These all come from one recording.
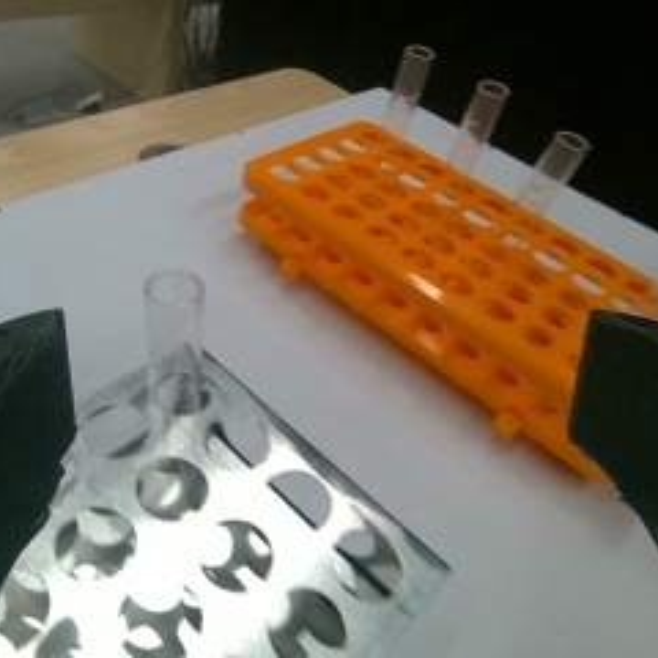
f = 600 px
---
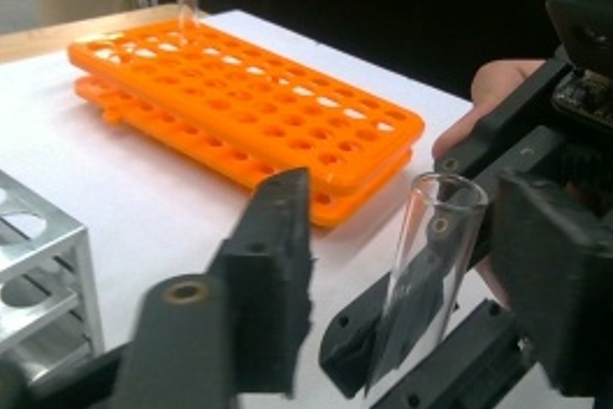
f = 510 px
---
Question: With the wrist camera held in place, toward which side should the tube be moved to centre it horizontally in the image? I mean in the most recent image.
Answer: Left

